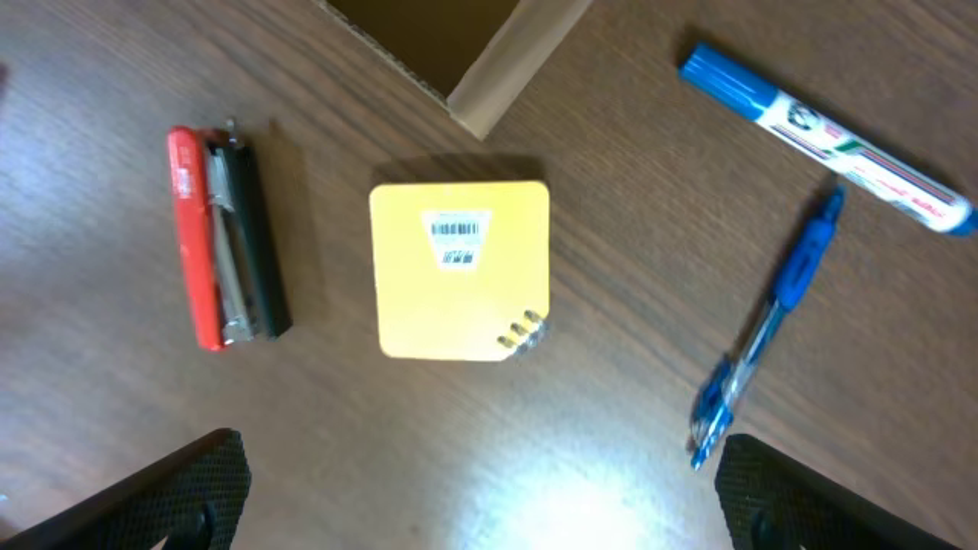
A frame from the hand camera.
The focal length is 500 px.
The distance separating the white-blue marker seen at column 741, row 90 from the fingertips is 7 inches.
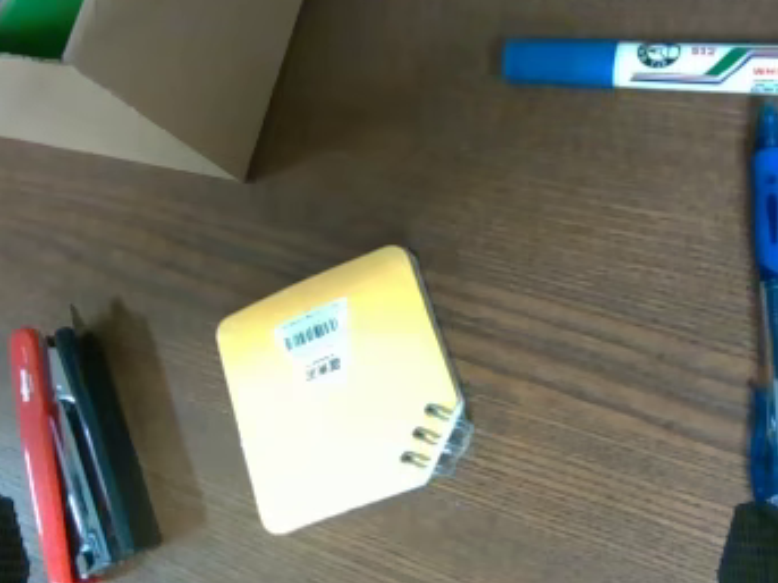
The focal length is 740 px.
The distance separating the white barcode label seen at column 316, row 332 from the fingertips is 6 inches.
